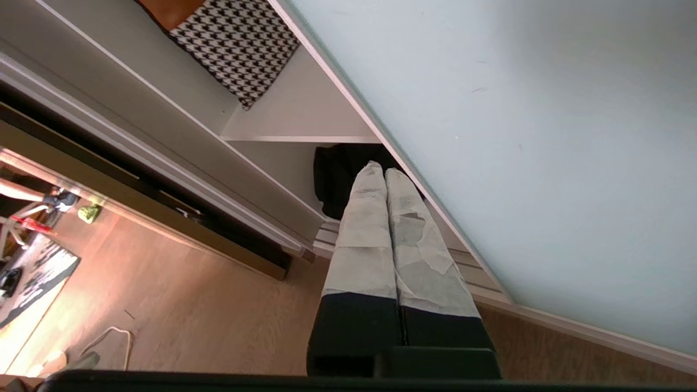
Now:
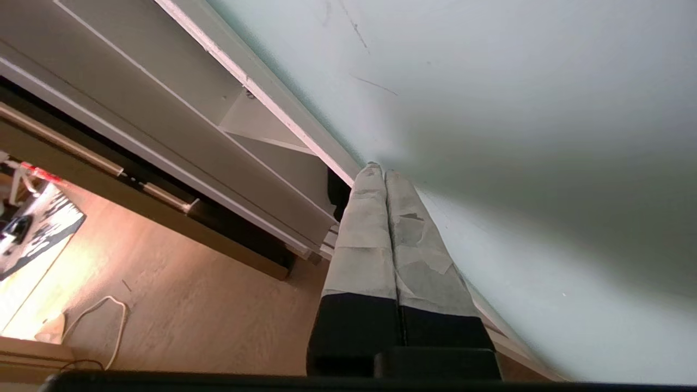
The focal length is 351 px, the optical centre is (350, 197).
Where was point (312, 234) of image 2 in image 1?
[305, 232]
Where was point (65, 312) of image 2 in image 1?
[66, 351]
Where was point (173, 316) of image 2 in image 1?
[180, 333]
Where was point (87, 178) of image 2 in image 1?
[111, 188]
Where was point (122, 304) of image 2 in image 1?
[126, 331]
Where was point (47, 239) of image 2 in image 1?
[40, 287]
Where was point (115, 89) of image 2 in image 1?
[137, 108]
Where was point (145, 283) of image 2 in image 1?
[148, 309]
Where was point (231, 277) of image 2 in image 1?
[233, 287]
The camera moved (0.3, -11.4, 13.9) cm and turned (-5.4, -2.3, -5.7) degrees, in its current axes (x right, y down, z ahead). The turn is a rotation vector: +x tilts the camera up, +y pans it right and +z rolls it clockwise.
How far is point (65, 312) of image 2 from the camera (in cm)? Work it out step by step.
In image 1: (66, 351)
Lens distortion: small
Corrected for the turn = (66, 351) rotated by (5.4, 2.3, 5.7) degrees = (86, 283)
Shift in y = 283 − 312 = -29 px
Pixels from centre = 283 − 197 = 86 px
Depth = (focal length × move down − pixels from centre × move ahead) / shift = (351 × (-11.4) − 86 × 13.9) / (-29) = (-4001.4 − 1195.4) / (-29) = -5196.8 / (-29) = 179.2 cm
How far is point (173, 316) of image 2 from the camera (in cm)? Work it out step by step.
In image 1: (180, 333)
Lens distortion: small
Corrected for the turn = (180, 333) rotated by (5.4, 2.3, 5.7) degrees = (191, 278)
Shift in y = 278 − 316 = -38 px
Pixels from centre = 278 − 197 = 81 px
Depth = (focal length × move down − pixels from centre × move ahead) / shift = (351 × (-11.4) − 81 × 13.9) / (-38) = (-4001.4 − 1125.9) / (-38) = -5127.3 / (-38) = 134.9 cm
